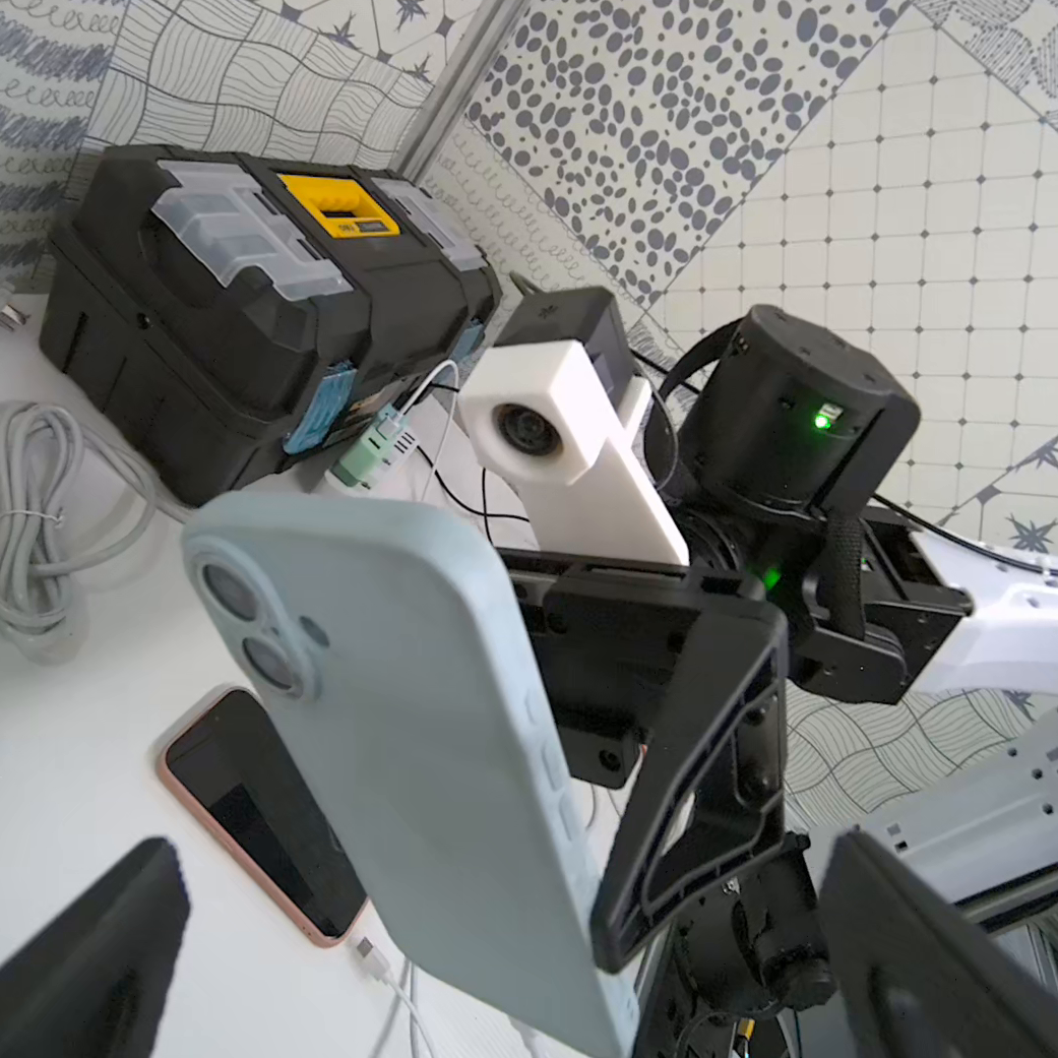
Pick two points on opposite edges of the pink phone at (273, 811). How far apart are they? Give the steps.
Actual size ≈ 14.8 cm
Edges: (193, 722), (362, 909)
Size in the image = sqrt((362 - 193)^2 + (909 - 722)^2) = 252 px
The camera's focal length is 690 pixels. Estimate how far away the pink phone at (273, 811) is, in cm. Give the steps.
Distance = focal length * actual size / size in the image = 690 * 14.8 / 252 = 40.5 cm
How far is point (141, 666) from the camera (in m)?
0.437
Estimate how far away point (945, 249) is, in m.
0.639
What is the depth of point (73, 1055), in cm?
7.5
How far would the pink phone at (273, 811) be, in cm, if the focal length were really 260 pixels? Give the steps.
Distance = focal length * actual size / size in the image = 260 * 14.8 / 252 = 15.3 cm
